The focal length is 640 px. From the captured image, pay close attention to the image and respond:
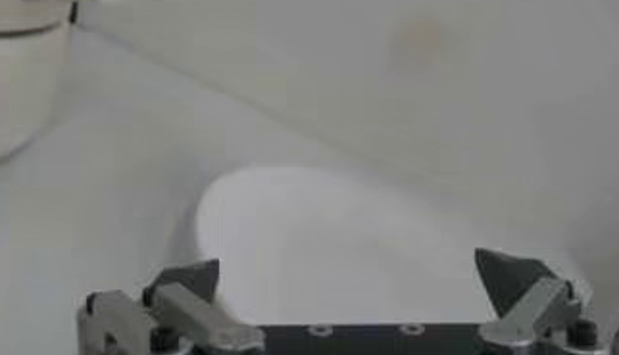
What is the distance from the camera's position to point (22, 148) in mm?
421

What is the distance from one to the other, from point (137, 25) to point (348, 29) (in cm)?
23.4

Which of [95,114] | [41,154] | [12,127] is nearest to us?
[12,127]

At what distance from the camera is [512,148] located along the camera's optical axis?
27.72 inches

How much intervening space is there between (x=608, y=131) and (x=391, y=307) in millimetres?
397

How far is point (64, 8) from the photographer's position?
377 millimetres

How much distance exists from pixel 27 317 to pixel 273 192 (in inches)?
8.57

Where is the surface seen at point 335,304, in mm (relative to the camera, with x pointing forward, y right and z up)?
(406, 17, -79)

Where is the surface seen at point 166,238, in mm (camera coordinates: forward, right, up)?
(401, -89, -37)

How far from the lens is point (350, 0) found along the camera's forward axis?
665 mm

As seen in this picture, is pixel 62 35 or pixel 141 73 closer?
pixel 62 35

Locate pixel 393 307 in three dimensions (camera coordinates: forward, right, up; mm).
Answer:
(437, 57, -87)

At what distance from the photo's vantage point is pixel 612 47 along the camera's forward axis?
0.656 meters

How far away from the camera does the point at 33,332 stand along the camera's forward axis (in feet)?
0.948

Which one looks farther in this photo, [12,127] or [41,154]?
[41,154]

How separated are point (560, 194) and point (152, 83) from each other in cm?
46.5

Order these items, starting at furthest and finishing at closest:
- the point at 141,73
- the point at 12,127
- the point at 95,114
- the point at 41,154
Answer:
the point at 141,73, the point at 95,114, the point at 41,154, the point at 12,127

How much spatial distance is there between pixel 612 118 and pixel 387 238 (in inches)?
12.97

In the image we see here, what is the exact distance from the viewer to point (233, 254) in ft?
1.267

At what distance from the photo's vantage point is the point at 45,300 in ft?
1.017

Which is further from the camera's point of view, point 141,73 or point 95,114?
point 141,73

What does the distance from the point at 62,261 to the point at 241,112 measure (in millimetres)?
356

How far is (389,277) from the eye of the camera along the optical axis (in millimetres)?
477
